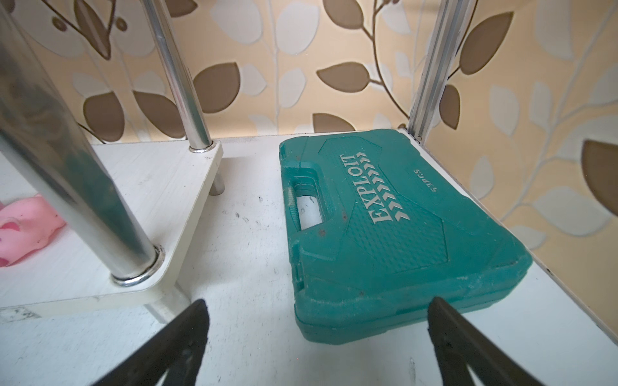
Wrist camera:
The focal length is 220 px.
side-to-side offset of the green tool case @ <404, 243> from fingertips
Measure in m. No need to be exact. Tell me briefly.
Answer: 0.07m right, roughly.
What's the forward offset of the green tool case @ <404, 243> from the fingertips along the tool axis in m? No need to be exact. Tell me briefly.
Answer: 0.08m more.
